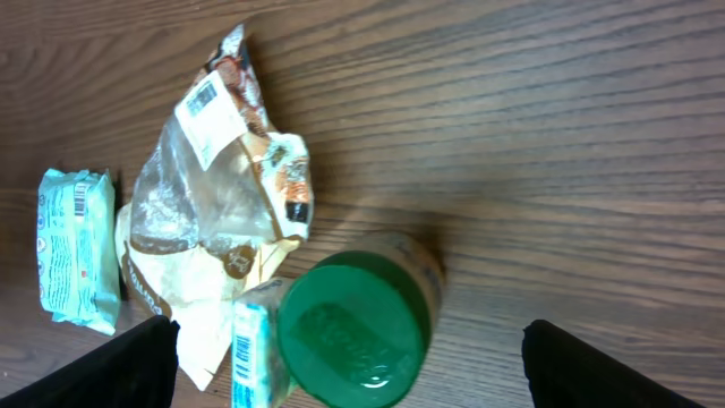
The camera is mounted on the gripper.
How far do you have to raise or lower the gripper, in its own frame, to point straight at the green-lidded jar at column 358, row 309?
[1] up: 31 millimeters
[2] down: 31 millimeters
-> [2] down: 31 millimeters
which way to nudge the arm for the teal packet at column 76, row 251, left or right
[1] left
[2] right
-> [1] left
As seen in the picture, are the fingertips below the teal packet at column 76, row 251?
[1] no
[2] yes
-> [2] yes
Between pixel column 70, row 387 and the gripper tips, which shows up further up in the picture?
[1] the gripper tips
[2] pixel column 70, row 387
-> [1] the gripper tips
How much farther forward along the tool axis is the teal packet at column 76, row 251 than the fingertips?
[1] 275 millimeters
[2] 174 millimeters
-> [2] 174 millimeters
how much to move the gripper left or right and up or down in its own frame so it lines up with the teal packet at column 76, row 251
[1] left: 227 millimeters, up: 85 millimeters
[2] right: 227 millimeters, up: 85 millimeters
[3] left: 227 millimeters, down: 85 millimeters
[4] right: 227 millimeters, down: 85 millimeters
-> [3] left: 227 millimeters, down: 85 millimeters
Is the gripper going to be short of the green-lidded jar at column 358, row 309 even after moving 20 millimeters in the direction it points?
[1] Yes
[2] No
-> [1] Yes
